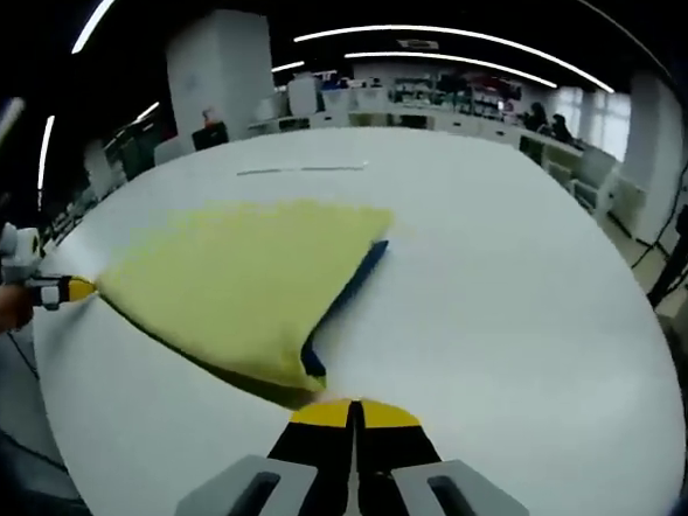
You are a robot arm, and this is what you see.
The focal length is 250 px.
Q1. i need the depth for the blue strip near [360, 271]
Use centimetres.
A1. About 18.2cm.

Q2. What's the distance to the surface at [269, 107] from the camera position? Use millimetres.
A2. About 2221mm.

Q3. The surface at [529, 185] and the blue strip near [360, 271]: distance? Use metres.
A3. About 0.416m.

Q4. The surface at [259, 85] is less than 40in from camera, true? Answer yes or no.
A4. No.

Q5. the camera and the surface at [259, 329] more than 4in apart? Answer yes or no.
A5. Yes.

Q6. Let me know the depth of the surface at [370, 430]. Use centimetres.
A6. About 7.2cm.

